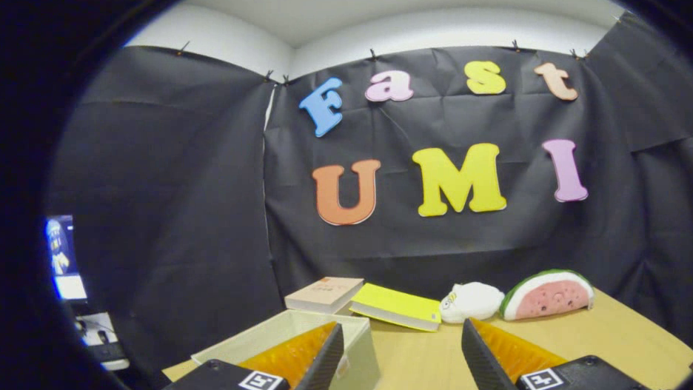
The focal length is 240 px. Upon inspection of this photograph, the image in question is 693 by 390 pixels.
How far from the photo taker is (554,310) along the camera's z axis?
344 mm

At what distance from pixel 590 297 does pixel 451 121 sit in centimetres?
82.5

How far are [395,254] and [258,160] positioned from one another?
86.8cm

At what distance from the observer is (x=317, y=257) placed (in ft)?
3.084

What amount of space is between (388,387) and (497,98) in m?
1.089

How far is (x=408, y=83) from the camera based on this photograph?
90.9 cm

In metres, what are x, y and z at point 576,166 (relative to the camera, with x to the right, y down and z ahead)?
(0.822, -0.166, 0.567)

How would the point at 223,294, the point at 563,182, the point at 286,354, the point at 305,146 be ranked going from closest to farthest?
the point at 286,354
the point at 563,182
the point at 223,294
the point at 305,146

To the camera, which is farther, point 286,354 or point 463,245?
point 463,245

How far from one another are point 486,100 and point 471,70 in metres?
0.203

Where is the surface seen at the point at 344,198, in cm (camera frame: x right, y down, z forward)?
(-0.8, 1.6, 94.4)

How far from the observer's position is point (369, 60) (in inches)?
40.27

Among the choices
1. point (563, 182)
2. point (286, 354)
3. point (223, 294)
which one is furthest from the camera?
point (223, 294)

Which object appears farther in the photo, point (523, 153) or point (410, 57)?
point (410, 57)

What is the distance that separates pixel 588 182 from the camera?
541mm

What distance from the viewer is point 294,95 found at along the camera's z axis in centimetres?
119.1

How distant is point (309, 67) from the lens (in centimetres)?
124.7

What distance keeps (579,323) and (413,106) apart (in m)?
1.009

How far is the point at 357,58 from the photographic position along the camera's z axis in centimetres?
108.9

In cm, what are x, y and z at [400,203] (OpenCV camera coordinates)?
(19.3, 3.3, 84.9)

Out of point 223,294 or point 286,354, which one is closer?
point 286,354

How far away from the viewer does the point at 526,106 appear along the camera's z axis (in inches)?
26.52

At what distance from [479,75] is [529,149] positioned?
42.8 centimetres
